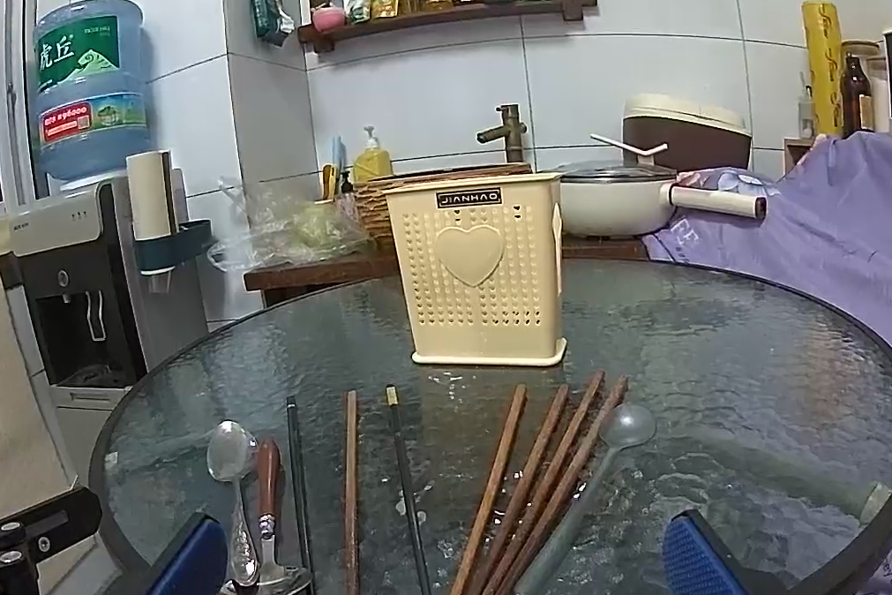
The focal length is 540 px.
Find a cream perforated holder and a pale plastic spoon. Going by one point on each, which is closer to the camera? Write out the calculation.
Cream perforated holder: at (483, 274), depth ≈ 43.7 cm
Pale plastic spoon: at (582, 494), depth ≈ 28.1 cm
Compare the depths: 28.1 < 43.7
Closer to the camera: pale plastic spoon
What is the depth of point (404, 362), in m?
0.50
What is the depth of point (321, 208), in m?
1.14
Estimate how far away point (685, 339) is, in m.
0.47
